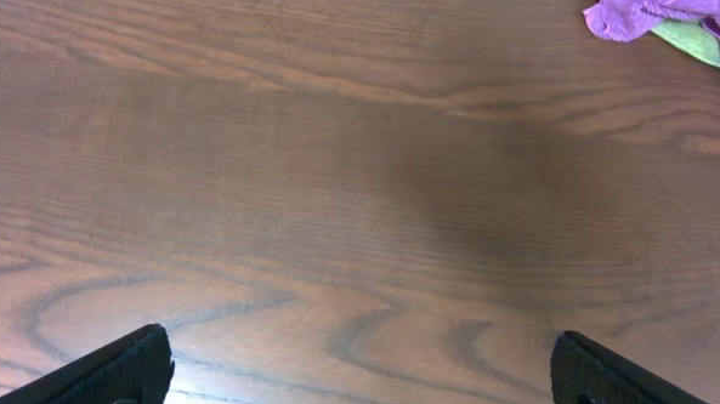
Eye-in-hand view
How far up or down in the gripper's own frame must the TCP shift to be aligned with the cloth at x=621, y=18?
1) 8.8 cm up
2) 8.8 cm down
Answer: 1) 8.8 cm up
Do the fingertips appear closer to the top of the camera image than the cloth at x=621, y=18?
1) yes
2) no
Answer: 2) no
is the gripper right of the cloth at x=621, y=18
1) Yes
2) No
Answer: 2) No
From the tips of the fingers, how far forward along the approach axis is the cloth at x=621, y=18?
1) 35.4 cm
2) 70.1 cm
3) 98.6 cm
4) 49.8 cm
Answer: 1) 35.4 cm
